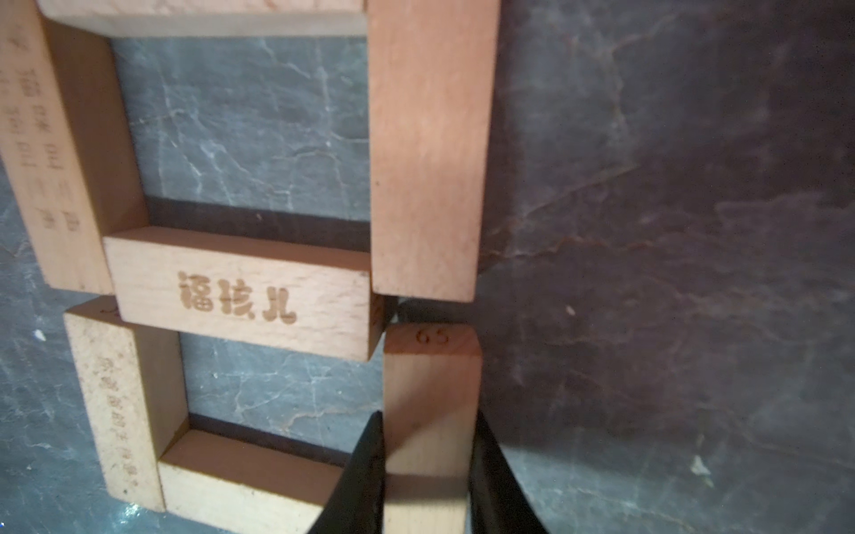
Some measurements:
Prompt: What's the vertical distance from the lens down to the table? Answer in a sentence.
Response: The camera is at 3.1 in.

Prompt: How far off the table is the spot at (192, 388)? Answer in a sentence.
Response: It's 0.0 in up.

